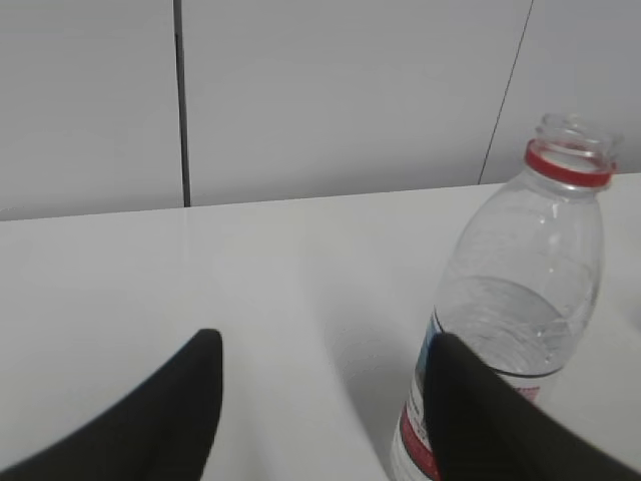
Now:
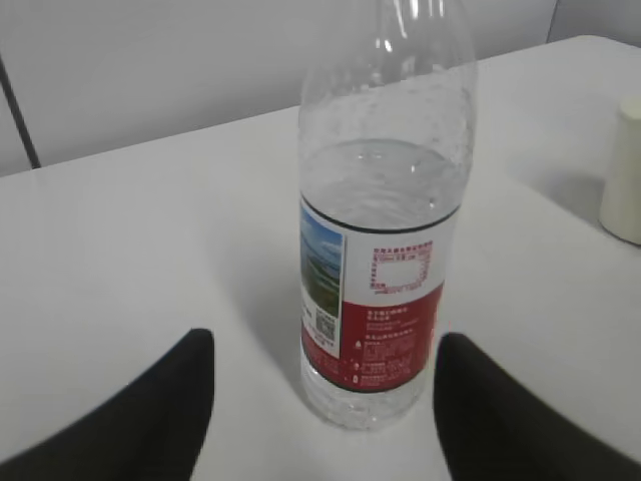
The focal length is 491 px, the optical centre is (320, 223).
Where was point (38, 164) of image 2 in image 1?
[189, 204]
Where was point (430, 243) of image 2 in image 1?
[537, 388]
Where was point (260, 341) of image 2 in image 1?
[356, 411]
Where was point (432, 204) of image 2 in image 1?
[546, 361]
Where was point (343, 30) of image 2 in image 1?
[466, 128]
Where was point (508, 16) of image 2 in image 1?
[629, 135]
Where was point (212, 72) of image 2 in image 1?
[344, 149]
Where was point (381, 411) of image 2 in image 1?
out of view
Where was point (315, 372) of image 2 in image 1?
[409, 459]
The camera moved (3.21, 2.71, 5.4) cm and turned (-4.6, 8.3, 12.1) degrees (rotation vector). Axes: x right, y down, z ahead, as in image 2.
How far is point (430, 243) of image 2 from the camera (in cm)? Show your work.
Match in image 1: (537, 388)
Lens distortion: small
With the camera's turn undone = (537, 388) rotated by (4.6, -8.3, -12.1) degrees = (477, 300)
Parallax in y = 300 - 243 = 57 px
Pixels from centre = 300 - 223 = 77 px
Depth = (focal length × move down - pixels from centre × move ahead) / parallax = (491 × 2.71 - 77 × 5.4) / 57 = (1330.61 - 415.8) / 57 = 914.81 / 57 = 16.0 cm
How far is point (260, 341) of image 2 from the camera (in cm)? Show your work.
Match in image 1: (356, 411)
Lens distortion: small
With the camera's turn undone = (356, 411) rotated by (4.6, -8.3, -12.1) degrees = (319, 363)
Parallax in x = 319 - 260 = 59 px
Pixels from centre = 319 - 320 = -1 px
Depth = (focal length × move right - pixels from centre × move ahead) / parallax = (491 × 3.21 - (-1) × 5.4) / 59 = (1576.11 - (-5.4)) / 59 = 1581.51 / 59 = 26.8 cm
